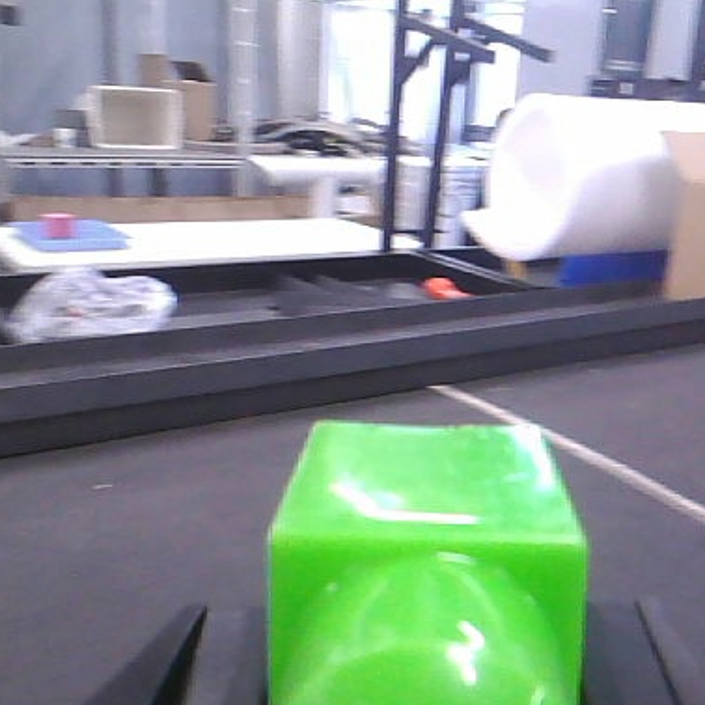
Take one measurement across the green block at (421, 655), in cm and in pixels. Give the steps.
True size ≈ 3.4 cm
Endpoints: (269, 655), (582, 655)
Apparent size = 582 - 269 = 313 px
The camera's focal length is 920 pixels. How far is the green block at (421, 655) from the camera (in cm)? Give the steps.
Distance = focal length · true size / apparent size = 920 · 3.4 / 313 = 10.0 cm
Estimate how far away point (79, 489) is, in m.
0.901
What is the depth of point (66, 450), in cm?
99.9
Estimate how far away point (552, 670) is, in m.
0.094
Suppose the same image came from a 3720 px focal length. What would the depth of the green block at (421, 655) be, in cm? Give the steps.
Distance = focal length · true size / apparent size = 3720 · 3.4 / 313 = 40.4 cm
